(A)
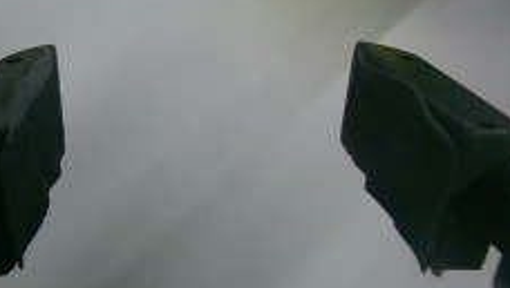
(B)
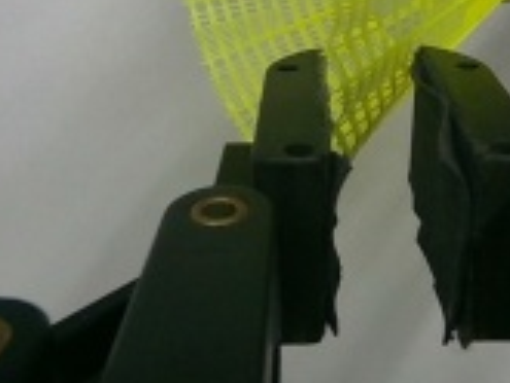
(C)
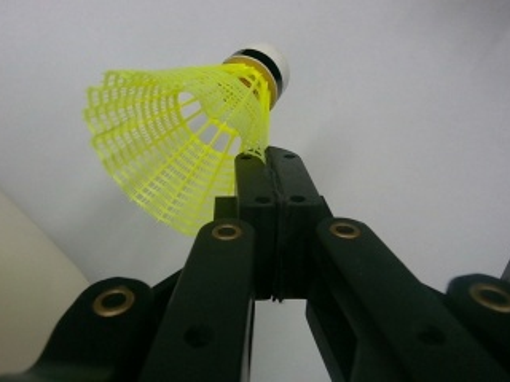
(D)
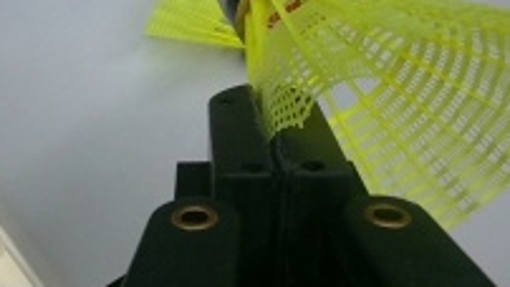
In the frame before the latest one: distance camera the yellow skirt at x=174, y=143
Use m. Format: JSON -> {"answer_m": 0.149}
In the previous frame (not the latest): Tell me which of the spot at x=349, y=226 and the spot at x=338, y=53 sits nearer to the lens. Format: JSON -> {"answer": "spot at x=349, y=226"}
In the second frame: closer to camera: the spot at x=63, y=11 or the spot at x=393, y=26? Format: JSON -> {"answer": "spot at x=393, y=26"}
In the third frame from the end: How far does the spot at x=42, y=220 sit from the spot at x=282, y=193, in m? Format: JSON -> {"answer_m": 0.098}
